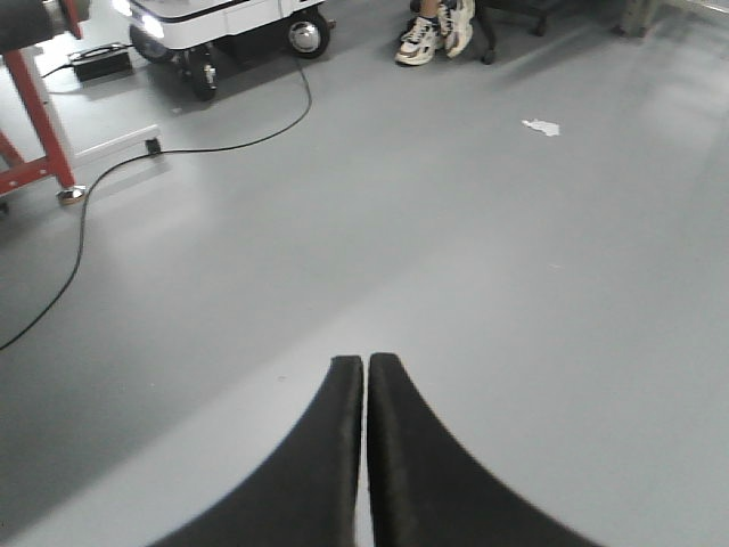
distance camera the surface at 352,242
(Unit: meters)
1.58
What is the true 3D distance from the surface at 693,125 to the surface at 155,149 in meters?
1.88
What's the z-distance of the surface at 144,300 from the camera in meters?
1.43
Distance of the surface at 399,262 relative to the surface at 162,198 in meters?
0.76
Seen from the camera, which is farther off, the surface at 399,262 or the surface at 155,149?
surface at 155,149
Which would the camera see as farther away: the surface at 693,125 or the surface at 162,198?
surface at 693,125
